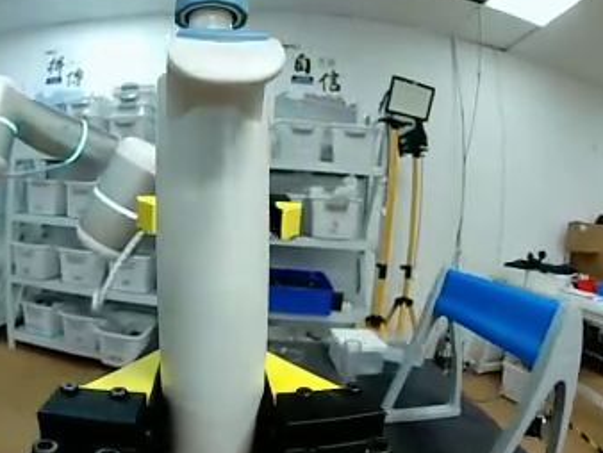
### Based on this photo, what's the distance between the surface at (295, 138) and the surface at (464, 254)?
(A) 165 cm
(B) 74 cm
(C) 49 cm
(D) 111 cm
(A) 165 cm

### Using depth, how far is the surface at (120, 123) from the surface at (332, 95)?
(A) 82 cm
(B) 149 cm
(B) 149 cm

### Guess how far the surface at (295, 138) is from the lens.
(A) 209 cm
(B) 338 cm
(A) 209 cm

### Distance of the surface at (332, 95) from the lens?
(A) 967 cm
(B) 504 cm
(C) 263 cm
(C) 263 cm

### Not the pixel distance, the real one: how far is the surface at (88, 150) from the surface at (482, 77)?
(A) 312 cm
(B) 183 cm
(A) 312 cm

